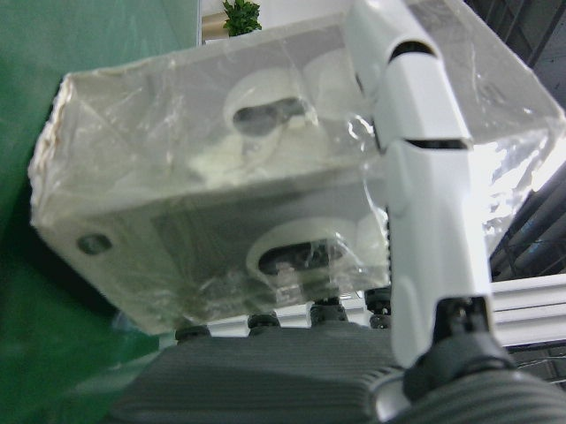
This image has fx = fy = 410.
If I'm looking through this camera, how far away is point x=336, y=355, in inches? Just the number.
4
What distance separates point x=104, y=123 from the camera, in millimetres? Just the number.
130
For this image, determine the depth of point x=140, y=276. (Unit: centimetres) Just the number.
13
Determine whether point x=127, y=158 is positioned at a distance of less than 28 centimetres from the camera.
yep
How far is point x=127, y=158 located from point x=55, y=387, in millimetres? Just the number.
82
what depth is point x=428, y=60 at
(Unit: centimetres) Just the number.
9
